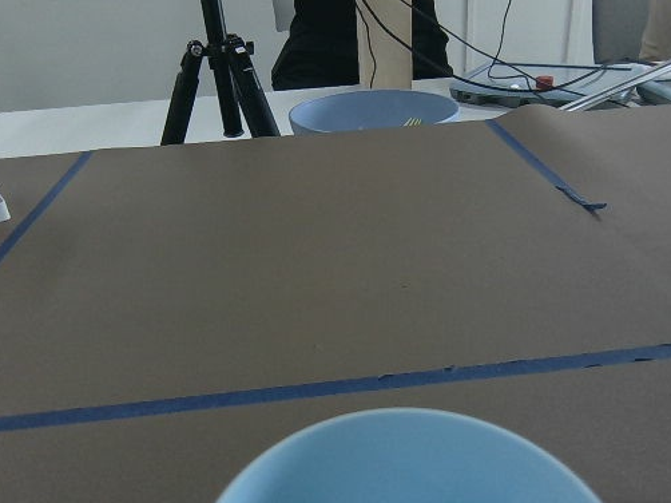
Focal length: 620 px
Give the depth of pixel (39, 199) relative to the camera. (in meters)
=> 0.519 meters
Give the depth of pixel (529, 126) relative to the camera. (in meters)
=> 0.608 meters
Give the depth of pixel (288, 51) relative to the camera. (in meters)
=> 1.522 meters
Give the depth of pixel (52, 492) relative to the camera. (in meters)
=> 0.237 meters
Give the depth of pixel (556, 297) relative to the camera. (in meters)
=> 0.333 meters
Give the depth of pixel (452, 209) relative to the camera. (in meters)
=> 0.448 meters
